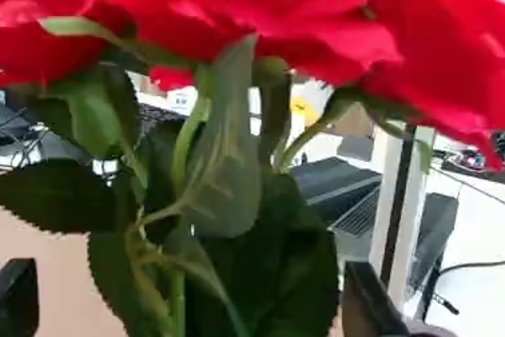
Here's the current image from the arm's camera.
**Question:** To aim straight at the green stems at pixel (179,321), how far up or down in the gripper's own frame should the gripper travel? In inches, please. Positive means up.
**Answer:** -0.2

